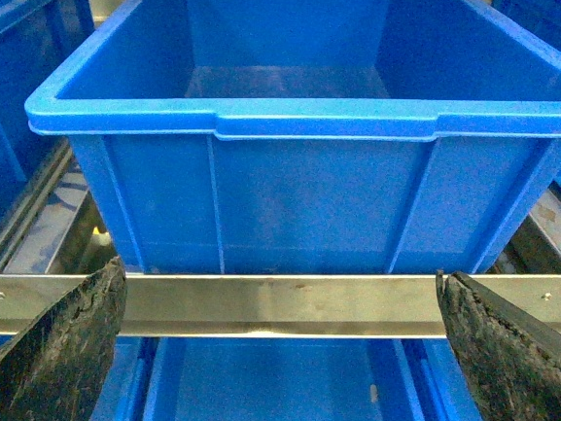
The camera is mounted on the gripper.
fingertips to the box located at (289, 118) (m): 0.121
